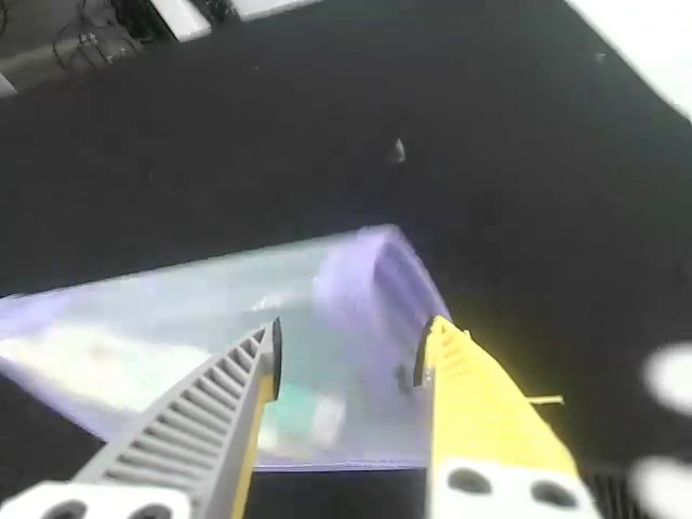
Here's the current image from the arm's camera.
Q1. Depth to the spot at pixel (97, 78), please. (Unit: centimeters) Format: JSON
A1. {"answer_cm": 38.5}

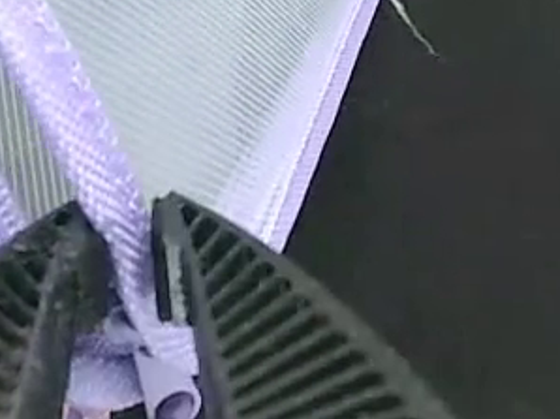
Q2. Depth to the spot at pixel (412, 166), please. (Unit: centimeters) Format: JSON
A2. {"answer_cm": 29.2}

